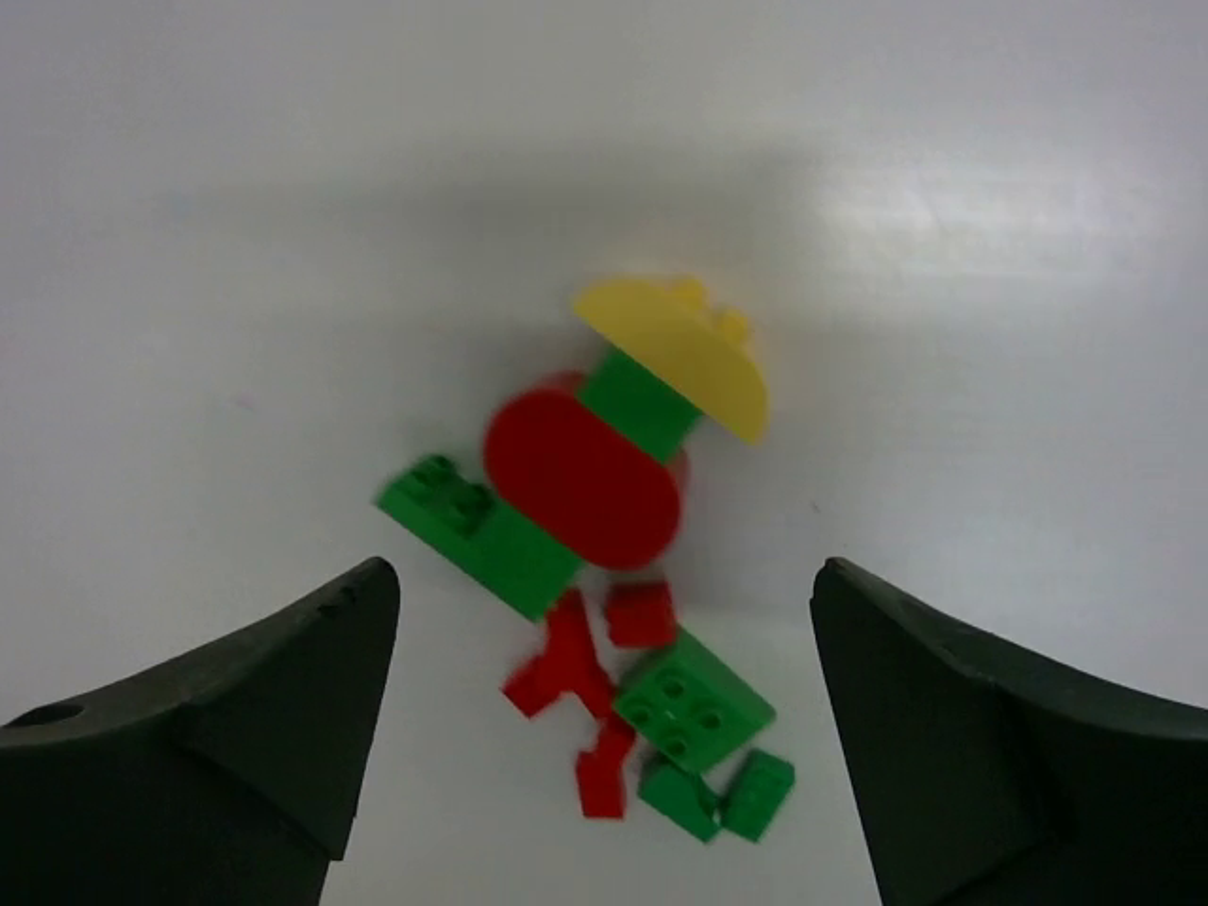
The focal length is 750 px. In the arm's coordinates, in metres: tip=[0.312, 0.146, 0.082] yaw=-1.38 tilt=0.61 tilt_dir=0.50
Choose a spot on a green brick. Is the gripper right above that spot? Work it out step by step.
Green brick: pixel (618, 391)
Spot straight below the gripper: (652, 482)
Gap right in the image: about -0.009 m
Gap up in the image: about 0.025 m
Image right, in the arm's axes = (cos(yaw), sin(yaw)) = (cos(-1.38), sin(-1.38)) = (0.190, -0.982)
Image up, in the arm's axes = (-sin(yaw), cos(yaw)) = (0.982, 0.190)
Move = gap right * image right + gap up * image up = -0.009 * (0.190, -0.982) + 0.025 * (0.982, 0.190) = (0.023, 0.014) m
New position = tip + move = (0.312, 0.146) + (0.023, 0.014) = (0.335, 0.160) m
Length of the move = sqrt(0.023^2 + 0.014^2) = 0.027 m
Lined up (within 0.02 m)? 0.027 >= 0.02, so no
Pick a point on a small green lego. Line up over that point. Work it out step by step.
Small green lego: pixel (676, 793)
Spot straight below the gripper: (652, 482)
Gap right in the image: about 0.006 m
Gap up in the image: about -0.120 m
Image right, in the arm's axes = (cos(yaw), sin(yaw)) = (cos(-1.38), sin(-1.38)) = (0.190, -0.982)
Image up, in the arm's axes = (-sin(yaw), cos(yaw)) = (0.982, 0.190)
Move = gap right * image right + gap up * image up = 0.006 * (0.190, -0.982) + (-0.120) * (0.982, 0.190) = (-0.117, -0.029) m
New position = tip + move = (0.312, 0.146) + (-0.117, -0.029) = (0.195, 0.117) m
Length of the move = sqrt((-0.117)^2 + (-0.029)^2) = 0.121 m
Lined up already (within 0.02 m)? 0.121 >= 0.02, so no
